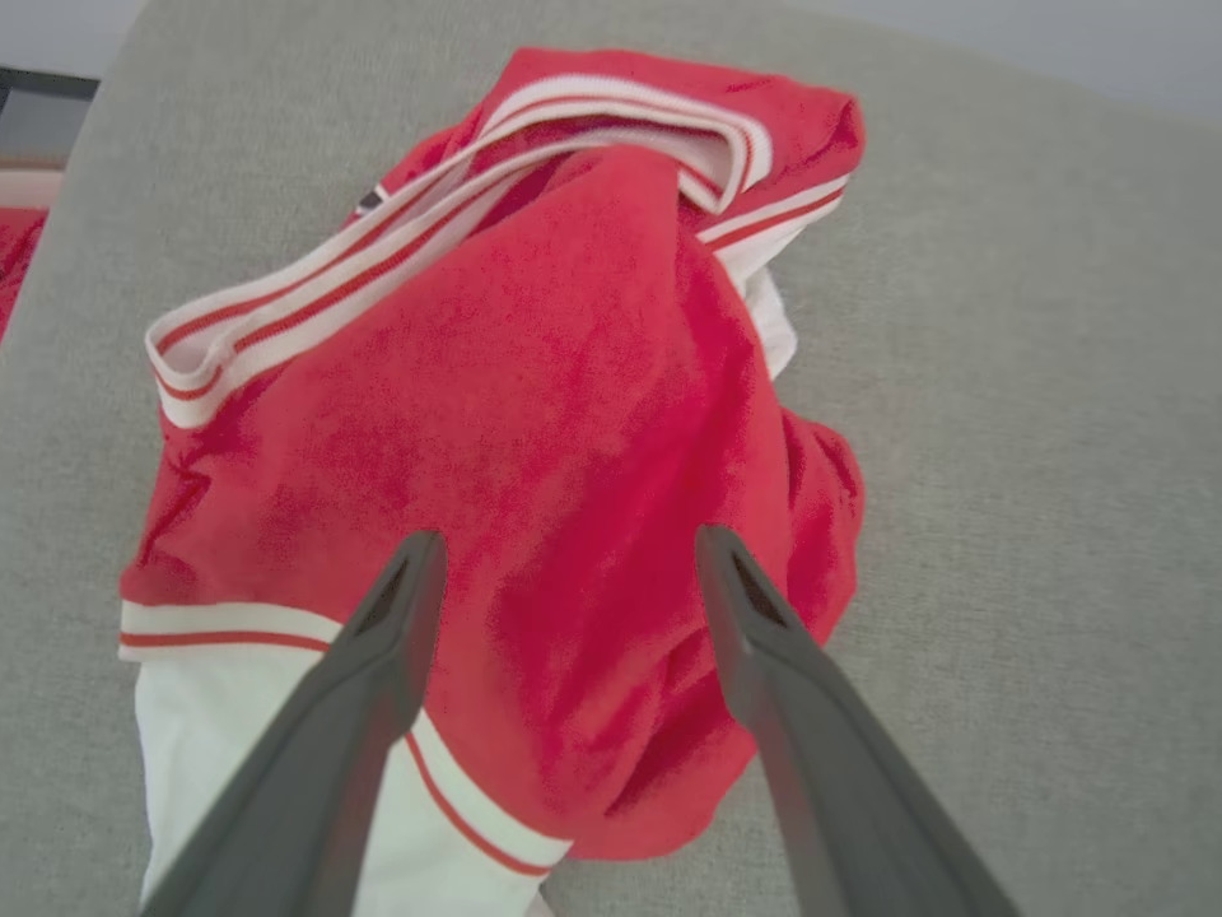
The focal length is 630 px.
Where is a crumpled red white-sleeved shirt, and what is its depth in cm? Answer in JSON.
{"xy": [533, 355], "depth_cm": 14.9}
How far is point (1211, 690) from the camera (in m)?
0.211
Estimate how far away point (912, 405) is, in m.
0.228
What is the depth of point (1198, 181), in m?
0.280
